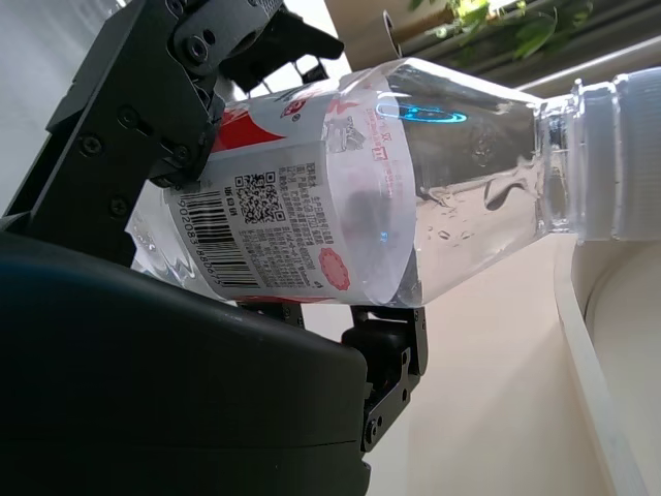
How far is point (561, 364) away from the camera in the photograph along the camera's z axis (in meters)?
0.78

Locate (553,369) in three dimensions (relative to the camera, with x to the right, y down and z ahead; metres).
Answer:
(0.412, 0.232, 0.777)

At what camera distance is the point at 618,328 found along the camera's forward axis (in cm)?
78.0

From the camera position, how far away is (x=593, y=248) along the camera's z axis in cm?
82.0

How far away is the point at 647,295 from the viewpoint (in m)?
0.80

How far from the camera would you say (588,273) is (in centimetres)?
83.1

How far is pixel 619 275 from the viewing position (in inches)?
33.64

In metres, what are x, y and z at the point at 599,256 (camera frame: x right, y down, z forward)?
(0.539, 0.016, 0.834)

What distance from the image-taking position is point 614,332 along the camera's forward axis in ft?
2.55

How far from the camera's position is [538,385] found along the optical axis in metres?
0.77
